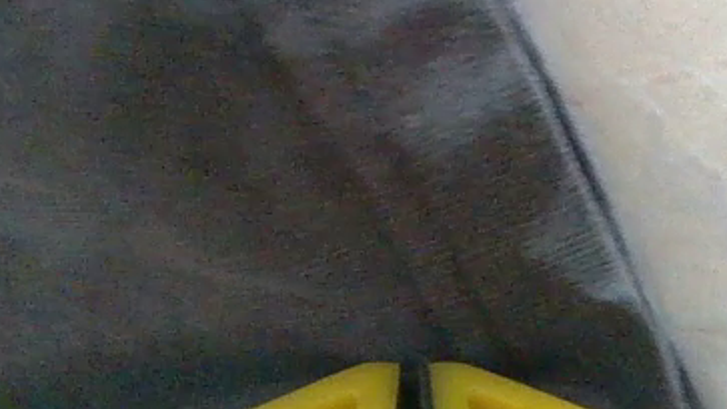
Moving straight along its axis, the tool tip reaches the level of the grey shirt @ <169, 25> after 1.1 cm.
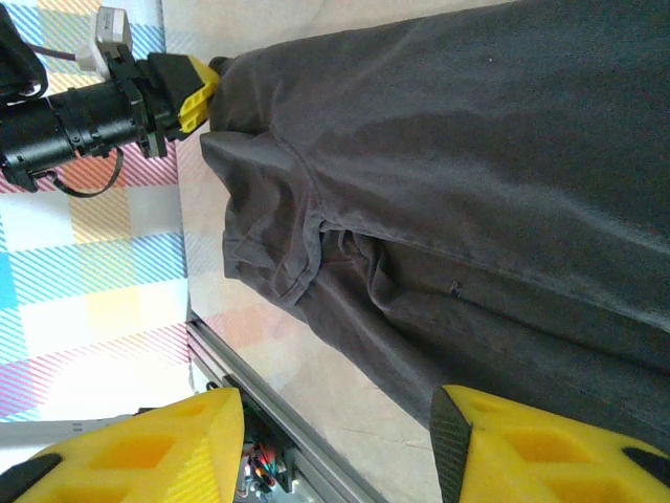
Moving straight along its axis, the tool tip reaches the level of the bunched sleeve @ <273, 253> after 26.8 cm.
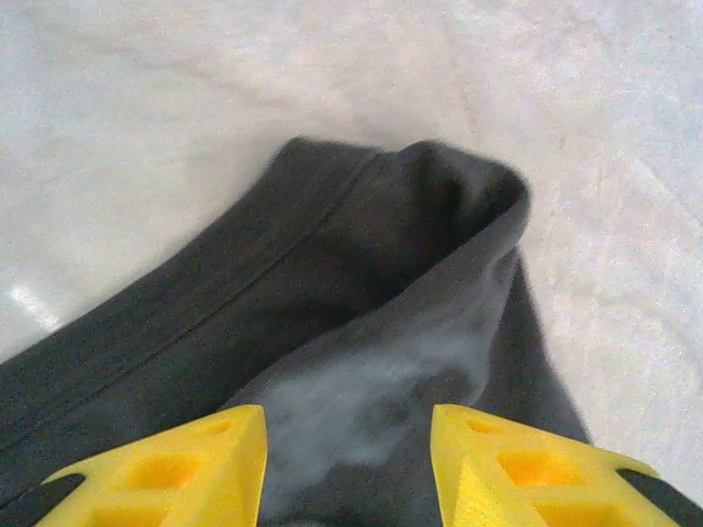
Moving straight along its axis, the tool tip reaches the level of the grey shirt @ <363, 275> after 6.6 cm.
